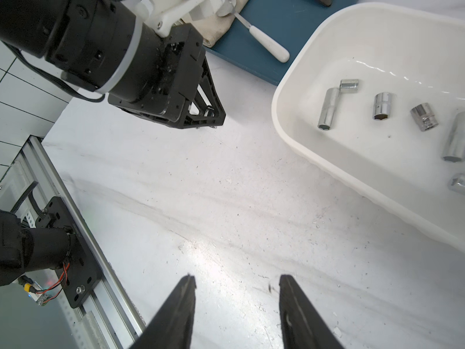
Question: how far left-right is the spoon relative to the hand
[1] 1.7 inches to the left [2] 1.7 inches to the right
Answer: 2

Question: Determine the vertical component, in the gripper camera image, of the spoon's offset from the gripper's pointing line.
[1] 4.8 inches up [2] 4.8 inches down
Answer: 1

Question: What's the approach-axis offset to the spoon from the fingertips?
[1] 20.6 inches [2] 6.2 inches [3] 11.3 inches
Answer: 3

